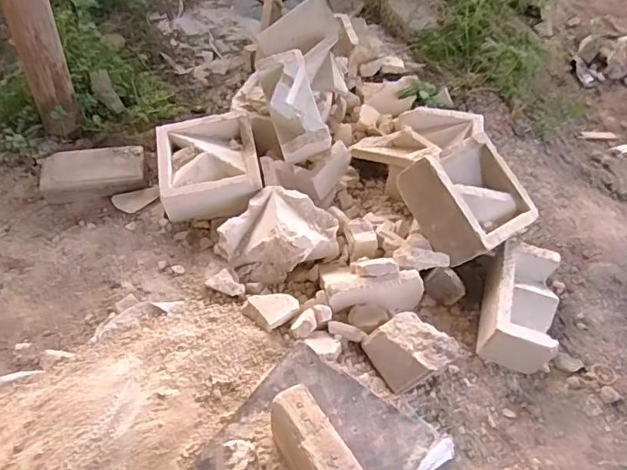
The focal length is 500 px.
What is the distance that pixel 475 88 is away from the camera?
1339 mm

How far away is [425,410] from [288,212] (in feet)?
1.361

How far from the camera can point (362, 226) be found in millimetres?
980

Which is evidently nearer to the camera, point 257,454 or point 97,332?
point 257,454

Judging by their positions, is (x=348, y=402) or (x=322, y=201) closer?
(x=348, y=402)

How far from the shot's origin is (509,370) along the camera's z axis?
881 millimetres

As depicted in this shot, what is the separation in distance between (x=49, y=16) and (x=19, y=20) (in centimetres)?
5.6

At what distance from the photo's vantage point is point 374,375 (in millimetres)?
843

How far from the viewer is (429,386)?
85.4 cm

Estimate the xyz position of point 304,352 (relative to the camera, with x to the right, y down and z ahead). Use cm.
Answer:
(-1.5, 18.2, 78.6)

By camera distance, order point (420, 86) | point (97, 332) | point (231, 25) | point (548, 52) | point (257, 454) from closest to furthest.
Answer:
point (257, 454)
point (97, 332)
point (420, 86)
point (231, 25)
point (548, 52)

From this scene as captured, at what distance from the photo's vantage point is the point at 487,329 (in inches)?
34.55

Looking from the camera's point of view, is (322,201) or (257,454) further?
(322,201)

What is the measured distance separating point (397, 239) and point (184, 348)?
456 mm

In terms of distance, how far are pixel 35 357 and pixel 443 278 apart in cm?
71.3

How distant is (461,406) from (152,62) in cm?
113.6

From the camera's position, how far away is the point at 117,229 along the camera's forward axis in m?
0.989

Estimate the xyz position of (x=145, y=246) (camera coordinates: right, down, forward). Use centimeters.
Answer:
(-33.0, 2.2, 97.0)

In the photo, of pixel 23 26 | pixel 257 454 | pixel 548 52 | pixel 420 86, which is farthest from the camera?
pixel 548 52

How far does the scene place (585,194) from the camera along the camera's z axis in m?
1.202

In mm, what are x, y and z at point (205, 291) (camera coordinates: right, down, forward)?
(-197, 102, 906)

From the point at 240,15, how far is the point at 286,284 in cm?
97.1

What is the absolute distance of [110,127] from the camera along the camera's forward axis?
3.717ft
